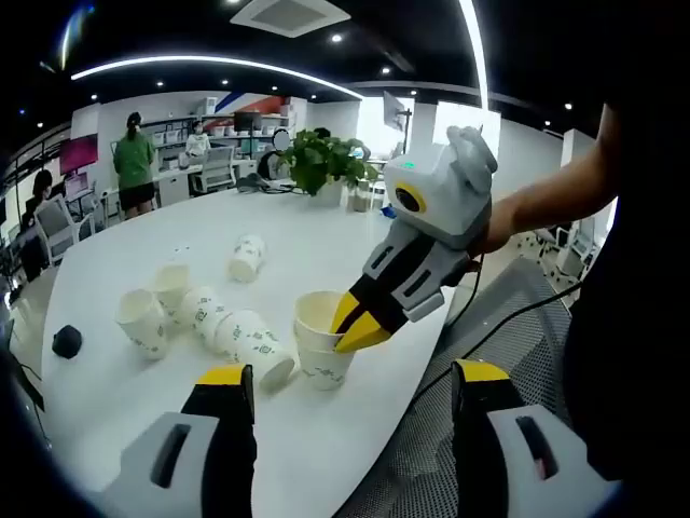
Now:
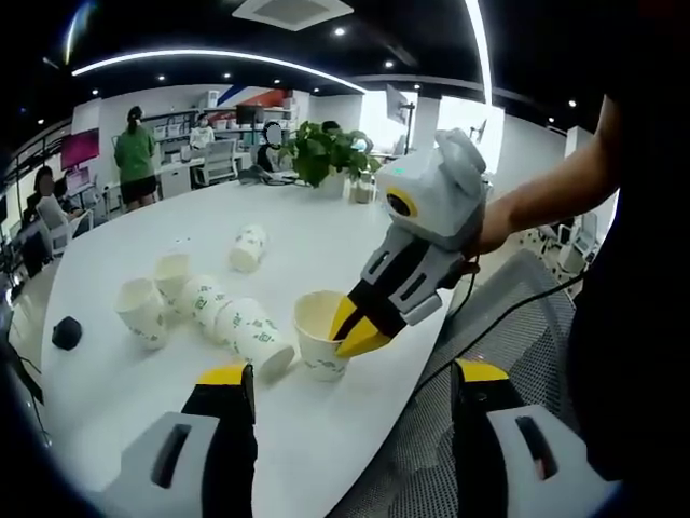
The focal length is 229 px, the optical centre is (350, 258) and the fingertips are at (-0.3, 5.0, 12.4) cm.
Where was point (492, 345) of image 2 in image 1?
[490, 353]
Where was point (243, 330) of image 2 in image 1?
[243, 342]
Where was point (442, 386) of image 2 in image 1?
[442, 393]
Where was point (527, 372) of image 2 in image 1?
[524, 381]
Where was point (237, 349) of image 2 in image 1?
[238, 360]
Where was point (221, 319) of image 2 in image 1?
[221, 331]
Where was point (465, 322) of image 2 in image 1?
[463, 330]
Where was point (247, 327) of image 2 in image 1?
[247, 339]
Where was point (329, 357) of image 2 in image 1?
[327, 364]
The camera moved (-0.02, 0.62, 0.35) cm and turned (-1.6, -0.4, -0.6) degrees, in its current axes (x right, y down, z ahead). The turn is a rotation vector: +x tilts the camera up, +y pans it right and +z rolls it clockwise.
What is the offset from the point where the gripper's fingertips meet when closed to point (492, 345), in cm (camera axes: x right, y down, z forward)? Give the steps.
Same point in image 1: (490, 353)
Lens distortion: too large to triangulate
Estimated depth ≈ 21.7 cm
Right of the camera ≈ 16.8 cm
Down from the camera ≈ 10.2 cm
Offset = (right, down, depth) - fingertips = (16.8, 10.2, 21.7) - (-0.3, 5.0, 12.4) = (17.1, 5.2, 9.3) cm
Between the fingers? no
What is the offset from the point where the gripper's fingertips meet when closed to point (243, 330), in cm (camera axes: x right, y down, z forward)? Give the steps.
Same point in image 1: (243, 342)
Lens distortion: too large to triangulate
Estimated depth ≈ 21.6 cm
Right of the camera ≈ -11.3 cm
Down from the camera ≈ 7.6 cm
Offset = (right, down, depth) - fingertips = (-11.3, 7.6, 21.6) - (-0.3, 5.0, 12.4) = (-11.0, 2.6, 9.2) cm
Between the fingers? no
